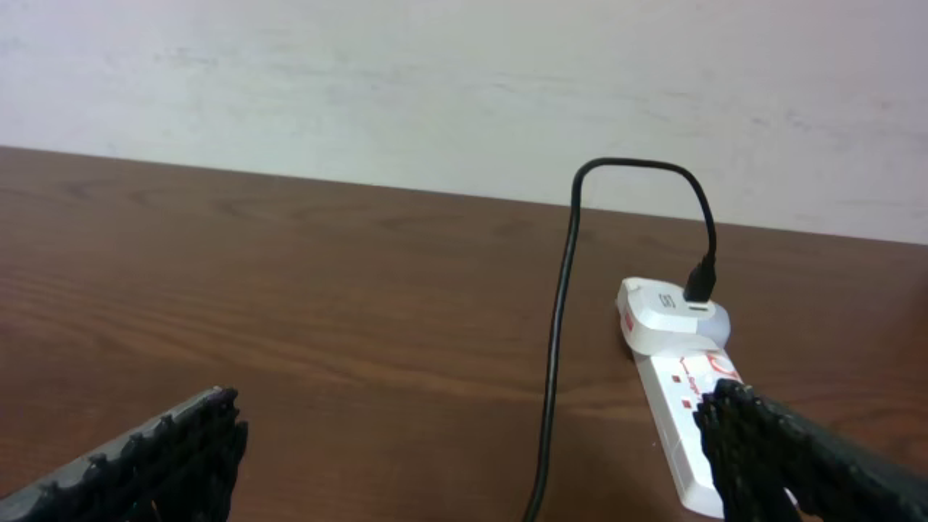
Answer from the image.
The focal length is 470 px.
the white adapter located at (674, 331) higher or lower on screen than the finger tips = higher
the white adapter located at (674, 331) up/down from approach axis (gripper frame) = 0.107 m down
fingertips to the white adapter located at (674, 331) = 0.270 m
